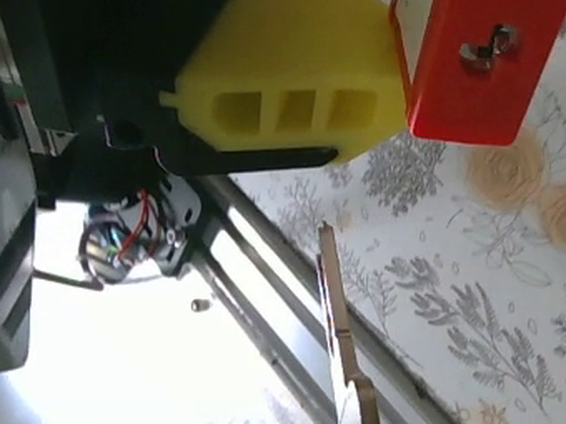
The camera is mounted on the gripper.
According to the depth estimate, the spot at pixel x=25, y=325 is 3.8 inches from the camera.
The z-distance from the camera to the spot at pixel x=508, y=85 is 4.2 inches.
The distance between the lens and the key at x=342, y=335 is 3.5 inches.
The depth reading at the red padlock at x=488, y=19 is 3.9 inches.
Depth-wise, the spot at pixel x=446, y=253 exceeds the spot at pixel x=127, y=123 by 7.0 inches.
